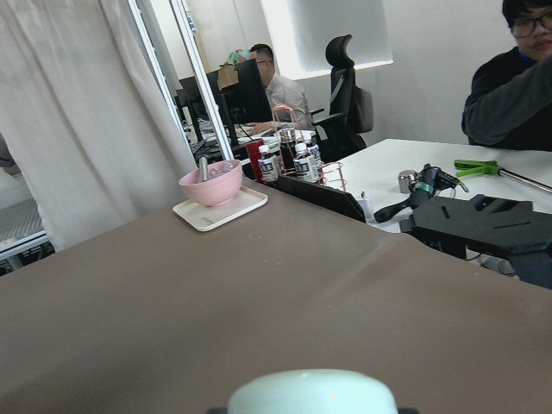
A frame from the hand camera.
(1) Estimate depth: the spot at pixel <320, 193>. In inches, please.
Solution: 40.0 in
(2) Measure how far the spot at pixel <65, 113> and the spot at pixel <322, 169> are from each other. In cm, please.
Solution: 103.3 cm
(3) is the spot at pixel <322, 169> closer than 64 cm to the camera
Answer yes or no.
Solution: no
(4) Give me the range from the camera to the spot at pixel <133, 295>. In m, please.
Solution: 0.856 m
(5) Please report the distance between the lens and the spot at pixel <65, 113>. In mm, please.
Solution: 1530 mm
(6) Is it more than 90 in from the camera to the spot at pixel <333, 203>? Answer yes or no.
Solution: no
